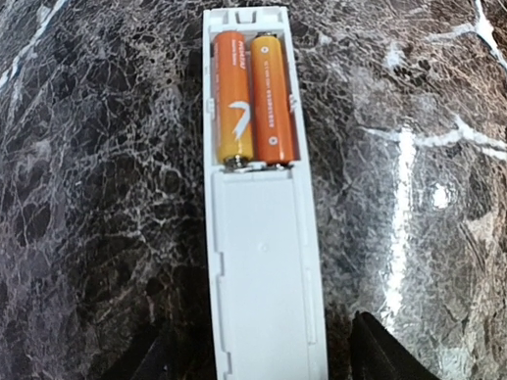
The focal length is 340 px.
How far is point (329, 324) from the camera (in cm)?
9.9
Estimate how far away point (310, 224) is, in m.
0.09
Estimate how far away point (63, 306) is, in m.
0.10
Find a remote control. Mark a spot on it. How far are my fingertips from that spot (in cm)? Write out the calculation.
Where the fingertips would meet: at (265, 332), depth ≈ 9.2 cm
Remote control: at (261, 241), depth ≈ 8.4 cm
Ahead = object depth - fingertip depth = 8.4 - 9.2 = -0.8 cm
Right of the fingertips ≈ -0.2 cm
Down from the fingertips ≈ -3.2 cm
Straight-line distance = √(ahead² + right² + down²) = √((-0.8)² + (-0.2)² + (-3.2)²) = 3.3 cm
